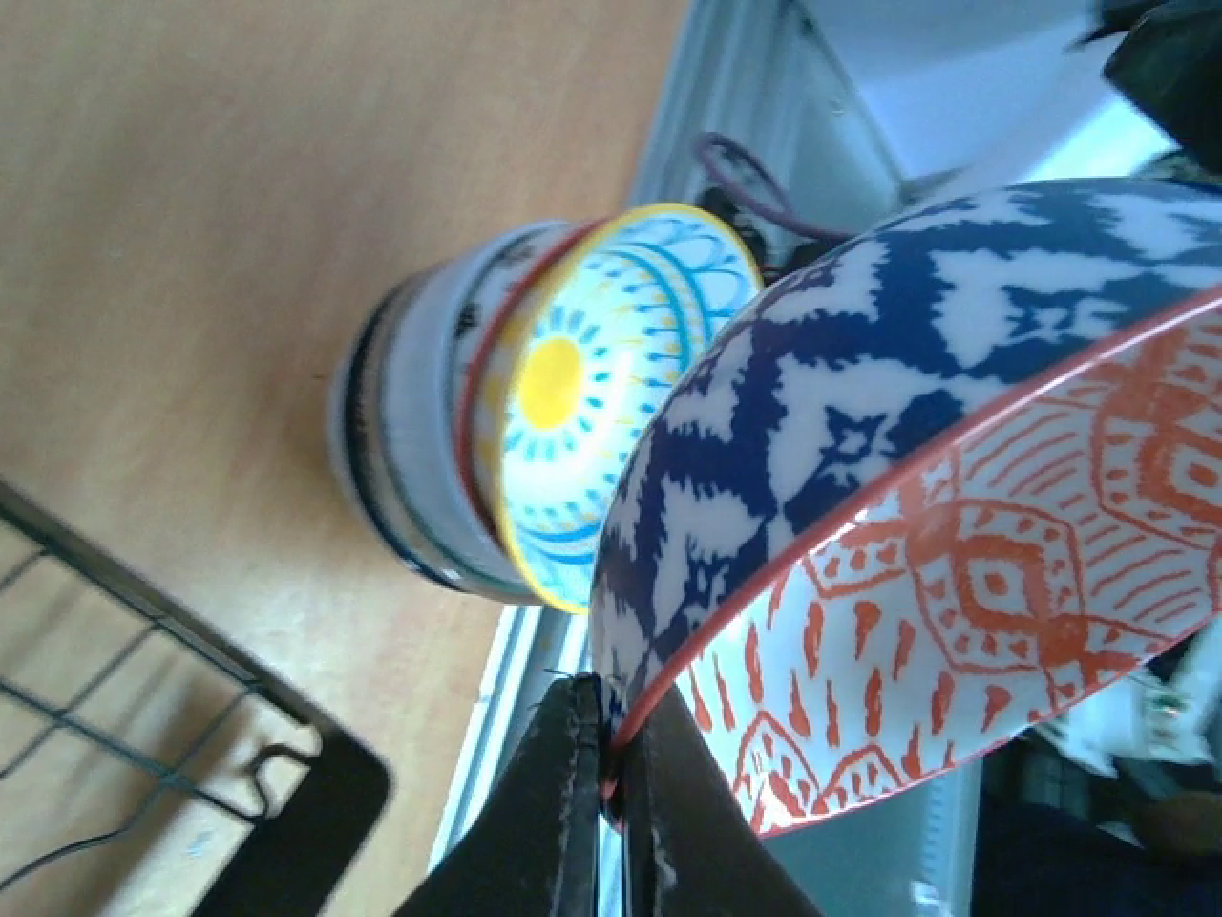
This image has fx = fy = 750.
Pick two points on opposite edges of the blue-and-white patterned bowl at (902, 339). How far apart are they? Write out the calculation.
True size ≈ 7.8 cm
Opposite edges: (620, 750), (1069, 180)
Apparent size = √((1069 - 620)² + (750 - 180)²) = 726 px
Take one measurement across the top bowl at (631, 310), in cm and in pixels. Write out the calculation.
True size ≈ 10.6 cm
Opposite edges: (506, 546), (689, 206)
Apparent size = √((689 - 506)² + (546 - 206)²) = 386 px
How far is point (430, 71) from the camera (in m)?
0.32
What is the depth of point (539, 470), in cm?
25.0
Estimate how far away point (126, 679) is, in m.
0.23
